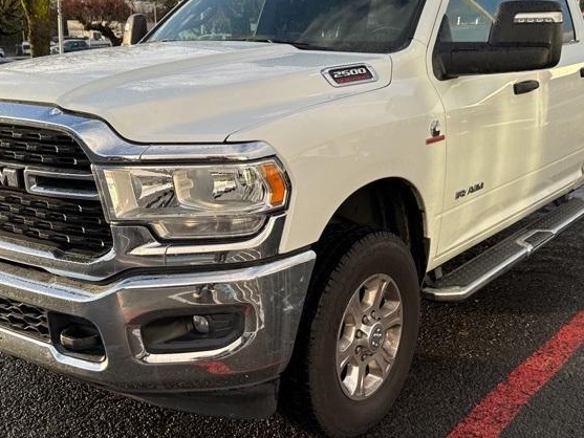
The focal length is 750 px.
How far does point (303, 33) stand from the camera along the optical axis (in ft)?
11.8

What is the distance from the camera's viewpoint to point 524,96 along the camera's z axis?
12.7ft

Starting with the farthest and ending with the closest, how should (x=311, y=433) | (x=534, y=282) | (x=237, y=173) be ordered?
(x=534, y=282), (x=311, y=433), (x=237, y=173)

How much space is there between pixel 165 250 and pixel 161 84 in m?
0.63

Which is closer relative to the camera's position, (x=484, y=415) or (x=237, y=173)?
(x=237, y=173)

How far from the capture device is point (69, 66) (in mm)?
2950

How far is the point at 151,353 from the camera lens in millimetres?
2387

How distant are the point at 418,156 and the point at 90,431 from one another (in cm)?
176

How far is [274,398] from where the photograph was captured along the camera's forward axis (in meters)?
2.56

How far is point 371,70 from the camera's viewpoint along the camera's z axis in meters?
2.98

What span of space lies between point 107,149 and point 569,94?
314cm

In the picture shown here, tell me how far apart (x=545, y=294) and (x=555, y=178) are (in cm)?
72

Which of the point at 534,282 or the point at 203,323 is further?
the point at 534,282

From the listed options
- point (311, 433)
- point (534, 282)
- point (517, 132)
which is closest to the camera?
point (311, 433)

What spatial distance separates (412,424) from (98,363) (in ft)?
4.54

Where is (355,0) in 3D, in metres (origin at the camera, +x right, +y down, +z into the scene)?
(0.31, -1.06, 3.63)

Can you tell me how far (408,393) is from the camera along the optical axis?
3395 millimetres

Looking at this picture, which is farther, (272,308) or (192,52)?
(192,52)

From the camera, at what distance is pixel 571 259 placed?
535 centimetres

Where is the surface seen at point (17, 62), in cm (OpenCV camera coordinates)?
(-124, -71, 333)

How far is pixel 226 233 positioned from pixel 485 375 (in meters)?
1.80

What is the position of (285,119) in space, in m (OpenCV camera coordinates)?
(-0.02, -0.33, 2.48)

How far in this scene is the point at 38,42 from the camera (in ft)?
65.3
